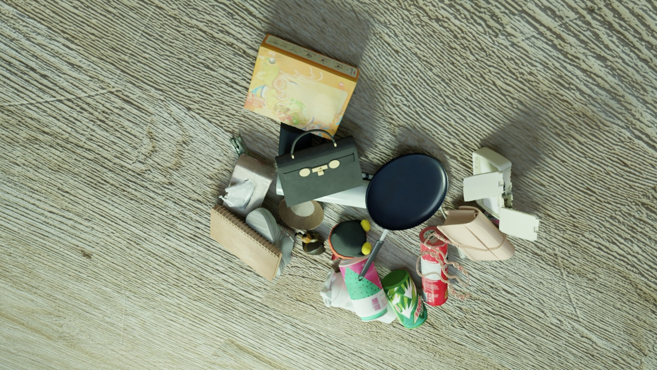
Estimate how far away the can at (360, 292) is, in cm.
122.6
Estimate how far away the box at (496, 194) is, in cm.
96.7
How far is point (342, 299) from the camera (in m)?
1.26
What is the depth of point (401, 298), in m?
1.23
